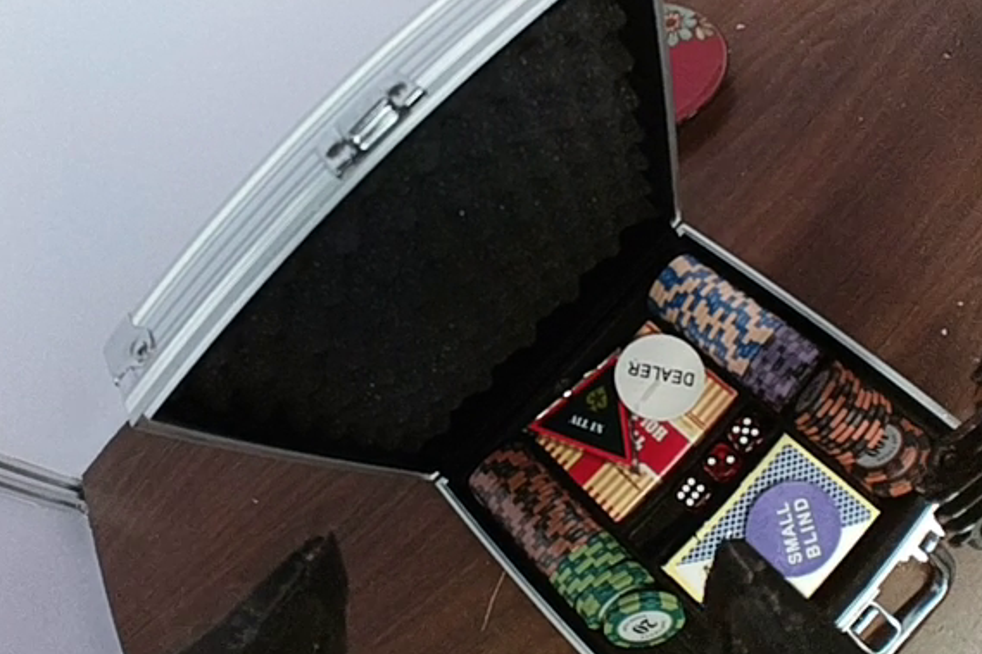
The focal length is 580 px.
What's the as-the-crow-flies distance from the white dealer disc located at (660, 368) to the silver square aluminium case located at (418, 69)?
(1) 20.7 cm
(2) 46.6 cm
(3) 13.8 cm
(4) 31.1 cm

1

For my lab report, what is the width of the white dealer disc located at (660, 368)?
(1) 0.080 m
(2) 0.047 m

2

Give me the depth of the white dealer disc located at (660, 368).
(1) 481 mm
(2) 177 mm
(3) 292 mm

3

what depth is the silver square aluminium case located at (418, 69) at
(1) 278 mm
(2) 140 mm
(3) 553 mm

2

